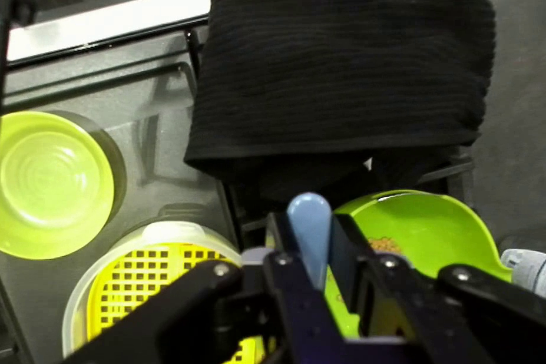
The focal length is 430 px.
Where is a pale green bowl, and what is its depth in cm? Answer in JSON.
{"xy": [45, 185], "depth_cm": 39.1}
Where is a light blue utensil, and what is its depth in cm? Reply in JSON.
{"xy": [308, 217], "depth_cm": 16.4}
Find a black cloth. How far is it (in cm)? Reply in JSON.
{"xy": [341, 76], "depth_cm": 29.0}
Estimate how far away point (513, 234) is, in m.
0.58
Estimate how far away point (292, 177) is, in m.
0.34
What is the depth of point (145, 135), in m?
0.40
